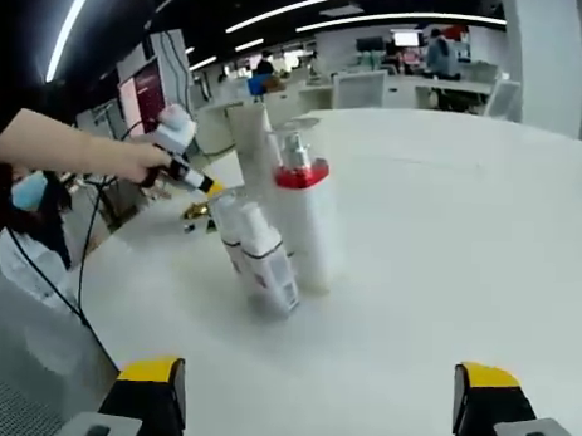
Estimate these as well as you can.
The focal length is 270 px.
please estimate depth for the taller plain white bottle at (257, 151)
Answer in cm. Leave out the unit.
22.2

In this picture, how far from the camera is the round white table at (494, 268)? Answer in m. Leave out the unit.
0.227

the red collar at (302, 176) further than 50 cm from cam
No

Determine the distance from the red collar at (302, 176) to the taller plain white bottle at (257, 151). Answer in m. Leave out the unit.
0.050

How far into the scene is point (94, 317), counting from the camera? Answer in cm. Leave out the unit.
30.1

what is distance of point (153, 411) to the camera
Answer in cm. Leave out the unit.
5.9

